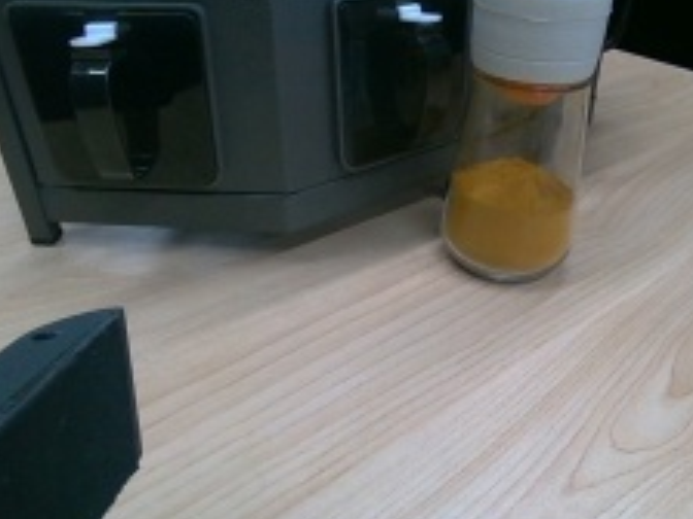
The distance from the camera to the spot at pixel (106, 415) is 86 mm.
The distance between the camera and the spot at pixel (131, 134) comes out to 331 mm.
From the look of it, the spot at pixel (648, 492) is 257 mm from the camera.
Of the spot at pixel (413, 122) and the spot at pixel (607, 156), the camera is closer to the spot at pixel (413, 122).
